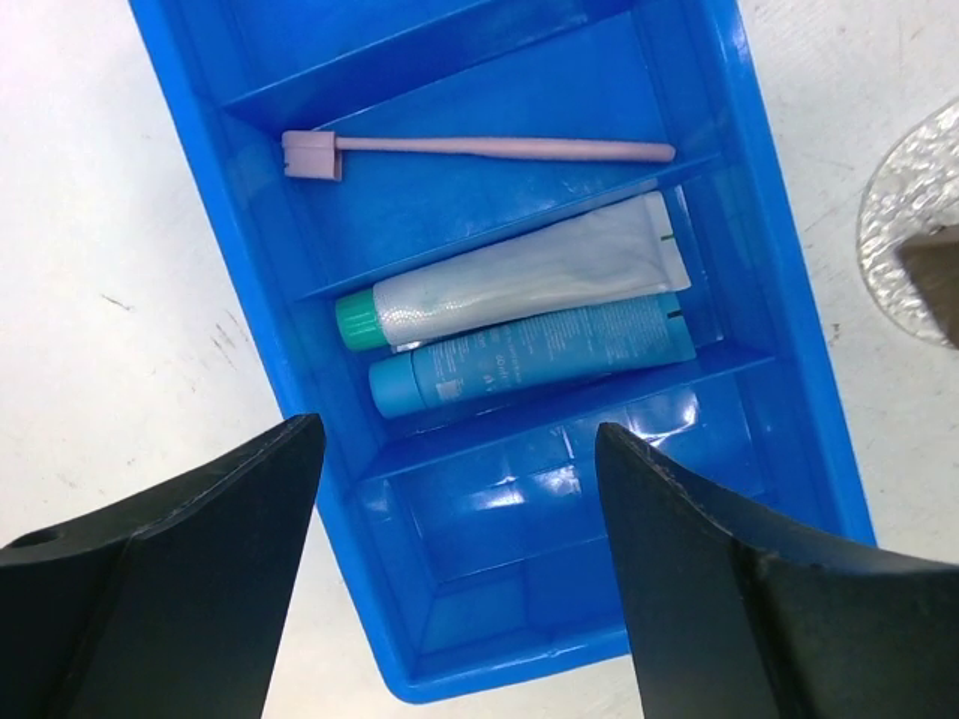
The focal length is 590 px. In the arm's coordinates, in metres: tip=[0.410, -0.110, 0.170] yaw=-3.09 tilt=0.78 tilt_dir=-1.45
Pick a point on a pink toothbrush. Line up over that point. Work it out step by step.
Pink toothbrush: pixel (310, 150)
Spot straight below the gripper: (488, 374)
Gap right in the image ~ -0.085 m
Gap up in the image ~ 0.104 m
Image right, in the arm's axes = (cos(yaw), sin(yaw)) = (cos(-3.09), sin(-3.09)) = (-0.999, -0.052)
Image up, in the arm's axes = (-sin(yaw), cos(yaw)) = (0.052, -0.999)
Move = gap right * image right + gap up * image up = -0.085 * (-0.999, -0.052) + 0.104 * (0.052, -0.999) = (0.090, -0.099) m
New position = tip + move = (0.410, -0.110) + (0.090, -0.099) = (0.500, -0.209) m
Length of the move = sqrt(0.090**2 + (-0.099)**2) = 0.134 m
Lined up to begin with (within 0.02 m)? 0.134 >= 0.02, so no
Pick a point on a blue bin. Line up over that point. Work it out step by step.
Blue bin: pixel (460, 513)
Spot straight below the gripper: (488, 374)
Gap right in the image ~ -0.017 m
Gap up in the image ~ -0.078 m
Image right, in the arm's axes = (cos(yaw), sin(yaw)) = (cos(-3.09), sin(-3.09)) = (-0.999, -0.052)
Image up, in the arm's axes = (-sin(yaw), cos(yaw)) = (0.052, -0.999)
Move = gap right * image right + gap up * image up = -0.017 * (-0.999, -0.052) + (-0.078) * (0.052, -0.999) = (0.013, 0.079) m
New position = tip + move = (0.410, -0.110) + (0.013, 0.079) = (0.423, -0.031) m
Length of the move = sqrt(0.013**2 + 0.079**2) = 0.080 m
Lined up to begin with (within 0.02 m)? 0.080 >= 0.02, so no
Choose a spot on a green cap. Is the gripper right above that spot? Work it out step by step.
Green cap: pixel (357, 321)
Spot straight below the gripper: (488, 374)
Gap right in the image ~ -0.060 m
Gap up in the image ~ 0.024 m
Image right, in the arm's axes = (cos(yaw), sin(yaw)) = (cos(-3.09), sin(-3.09)) = (-0.999, -0.052)
Image up, in the arm's axes = (-sin(yaw), cos(yaw)) = (0.052, -0.999)
Move = gap right * image right + gap up * image up = -0.060 * (-0.999, -0.052) + 0.024 * (0.052, -0.999) = (0.061, -0.021) m
New position = tip + move = (0.410, -0.110) + (0.061, -0.021) = (0.471, -0.131) m
Length of the move = sqrt(0.061**2 + (-0.021)**2) = 0.065 m
Lined up (within 0.02 m)? 0.065 >= 0.02, so no
